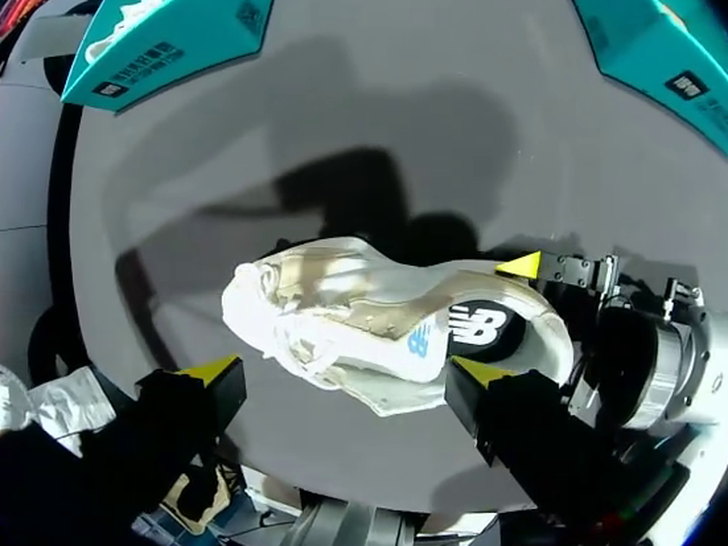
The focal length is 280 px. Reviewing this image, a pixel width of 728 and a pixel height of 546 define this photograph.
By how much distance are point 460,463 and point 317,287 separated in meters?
0.29

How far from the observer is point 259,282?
211 millimetres

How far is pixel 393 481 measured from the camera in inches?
11.89

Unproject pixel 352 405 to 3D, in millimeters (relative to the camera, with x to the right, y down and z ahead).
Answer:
(-13, 148, 289)

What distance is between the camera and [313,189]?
0.26 m

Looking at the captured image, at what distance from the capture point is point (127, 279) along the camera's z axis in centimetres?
35.1

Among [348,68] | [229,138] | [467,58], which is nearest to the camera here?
[467,58]

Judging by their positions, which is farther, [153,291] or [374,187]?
[153,291]

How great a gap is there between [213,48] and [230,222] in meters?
0.22

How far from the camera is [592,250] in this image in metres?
0.20

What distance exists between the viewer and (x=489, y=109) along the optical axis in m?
0.20

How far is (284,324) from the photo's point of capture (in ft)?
0.61

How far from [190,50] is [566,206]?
442 mm

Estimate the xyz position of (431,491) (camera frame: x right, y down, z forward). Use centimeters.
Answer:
(9.5, 30.4, 29.3)

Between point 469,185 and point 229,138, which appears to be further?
point 229,138

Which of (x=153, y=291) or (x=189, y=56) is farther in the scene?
(x=153, y=291)

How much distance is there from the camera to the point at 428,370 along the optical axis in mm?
168

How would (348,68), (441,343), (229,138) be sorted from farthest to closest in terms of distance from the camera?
(229,138) > (348,68) > (441,343)

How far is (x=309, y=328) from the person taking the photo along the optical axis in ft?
0.58

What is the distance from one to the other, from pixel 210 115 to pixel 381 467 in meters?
0.49

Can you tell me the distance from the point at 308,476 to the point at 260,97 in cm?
50.8

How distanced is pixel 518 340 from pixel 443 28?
30.4 cm

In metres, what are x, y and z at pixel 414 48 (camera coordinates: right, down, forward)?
(0.051, -0.220, 0.206)
